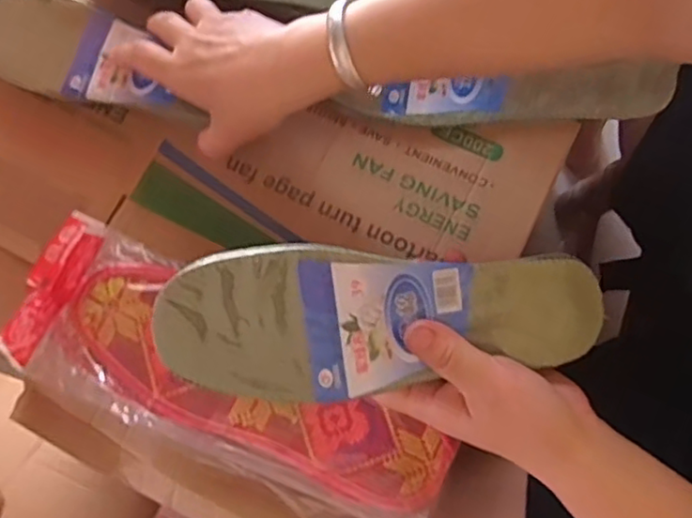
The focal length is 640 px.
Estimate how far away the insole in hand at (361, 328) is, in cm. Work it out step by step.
Endpoints: (152, 322), (604, 322)
Real span ≈ 23.7 cm
Span in pixels = 604 - 152 = 452 px
Distance from the camera = focal length * real span / span in pixels = 640 * 23.7 / 452 = 33.6 cm
